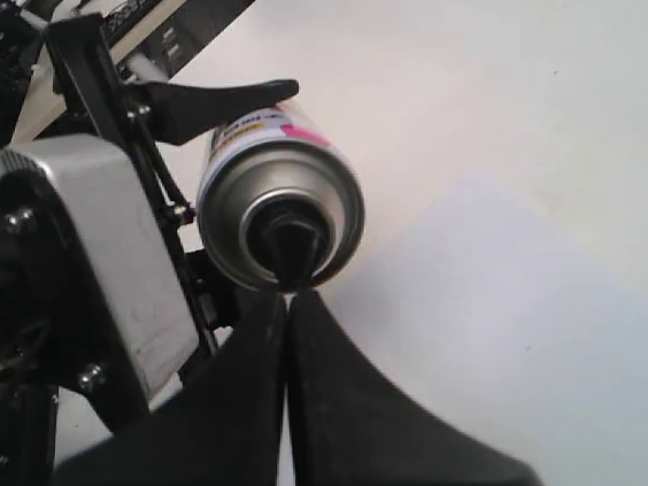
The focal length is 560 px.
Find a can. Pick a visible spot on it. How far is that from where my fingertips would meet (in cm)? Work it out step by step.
Where the fingertips would meet: at (286, 362), depth ≈ 12.0 cm
Can: at (280, 208), depth ≈ 17.0 cm
Forward = object depth − fingertip depth = 17.0 − 12.0 = 5.0 cm
Right of the fingertips ≈ -0.1 cm
Down from the fingertips ≈ -3.2 cm
Straight-line distance = √(forward² + right² + down²) = √(5.0² + (-0.1)² + (-3.2)²) = 5.9 cm
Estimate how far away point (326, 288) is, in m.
0.394
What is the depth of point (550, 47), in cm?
40.0
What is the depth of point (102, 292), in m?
0.141
